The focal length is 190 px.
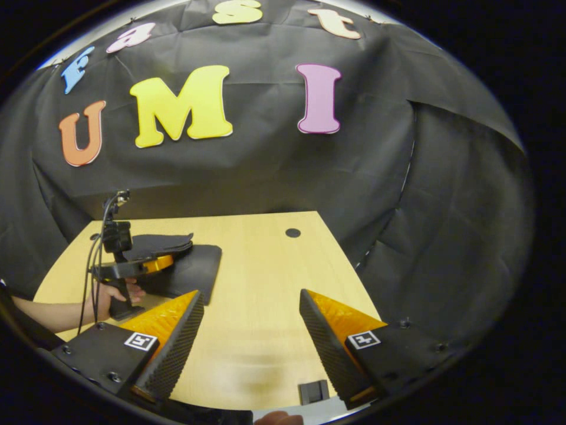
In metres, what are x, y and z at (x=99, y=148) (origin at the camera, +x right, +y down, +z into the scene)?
(-0.690, -0.301, 0.426)

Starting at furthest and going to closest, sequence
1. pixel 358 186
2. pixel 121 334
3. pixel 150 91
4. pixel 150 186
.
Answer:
pixel 358 186
pixel 150 186
pixel 150 91
pixel 121 334

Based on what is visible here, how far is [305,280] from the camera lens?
1.536 ft

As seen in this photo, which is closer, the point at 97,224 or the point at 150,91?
the point at 150,91

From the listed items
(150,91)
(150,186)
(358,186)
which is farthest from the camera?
(358,186)

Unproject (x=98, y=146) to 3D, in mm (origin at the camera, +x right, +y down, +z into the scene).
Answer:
(-699, -314, 418)

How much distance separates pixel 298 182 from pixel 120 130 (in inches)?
27.71

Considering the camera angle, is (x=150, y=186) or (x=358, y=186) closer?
(x=150, y=186)

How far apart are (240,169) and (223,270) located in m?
0.370

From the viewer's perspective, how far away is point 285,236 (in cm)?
63.1

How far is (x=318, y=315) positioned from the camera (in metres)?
0.107

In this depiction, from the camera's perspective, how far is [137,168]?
520 millimetres

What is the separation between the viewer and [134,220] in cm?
63.9

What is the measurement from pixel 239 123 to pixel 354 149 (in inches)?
16.73

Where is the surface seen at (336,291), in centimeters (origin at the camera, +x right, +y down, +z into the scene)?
(14.5, 22.3, 43.1)

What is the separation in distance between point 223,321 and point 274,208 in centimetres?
49.4

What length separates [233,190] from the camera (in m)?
0.650

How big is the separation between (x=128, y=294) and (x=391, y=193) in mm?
967

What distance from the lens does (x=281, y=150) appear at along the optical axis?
0.602 m

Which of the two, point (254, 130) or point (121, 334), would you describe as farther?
point (254, 130)

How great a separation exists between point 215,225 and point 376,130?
75.4cm

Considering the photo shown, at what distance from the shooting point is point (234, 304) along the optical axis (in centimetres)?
38.6

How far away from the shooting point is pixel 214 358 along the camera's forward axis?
246mm
